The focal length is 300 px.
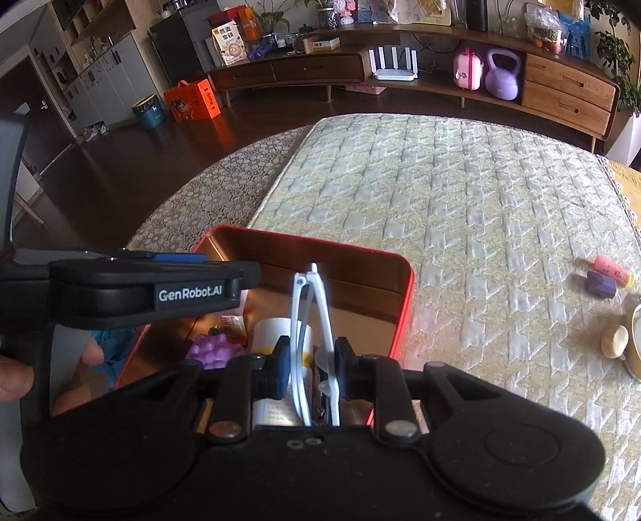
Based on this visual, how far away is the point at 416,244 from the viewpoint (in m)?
0.278

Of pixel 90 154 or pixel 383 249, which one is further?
pixel 90 154

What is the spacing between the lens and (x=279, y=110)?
167.1cm

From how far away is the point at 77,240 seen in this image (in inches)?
56.81

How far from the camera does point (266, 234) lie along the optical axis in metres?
0.240

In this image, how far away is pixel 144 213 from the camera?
1.366 meters

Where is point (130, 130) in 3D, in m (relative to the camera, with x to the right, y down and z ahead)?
(-1.966, -1.530, 2.471)

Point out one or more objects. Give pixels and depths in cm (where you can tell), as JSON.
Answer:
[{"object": "purple bumpy toy", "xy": [212, 349], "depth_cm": 19.9}, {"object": "purple block", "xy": [601, 283]}, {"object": "small packet", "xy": [232, 323], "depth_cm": 24.2}]

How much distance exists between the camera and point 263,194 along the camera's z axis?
381 millimetres

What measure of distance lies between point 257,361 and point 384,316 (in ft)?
0.525

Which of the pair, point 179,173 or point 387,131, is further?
point 179,173

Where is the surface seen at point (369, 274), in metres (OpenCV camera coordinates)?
(0.043, 0.001, 0.232)

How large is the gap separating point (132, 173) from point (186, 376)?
219.0cm

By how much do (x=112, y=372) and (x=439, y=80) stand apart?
1.732 metres

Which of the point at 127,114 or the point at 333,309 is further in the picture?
the point at 127,114

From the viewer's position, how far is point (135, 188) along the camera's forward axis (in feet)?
5.154

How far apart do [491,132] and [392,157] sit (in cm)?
18.7

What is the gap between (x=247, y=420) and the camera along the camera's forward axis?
5.9 centimetres
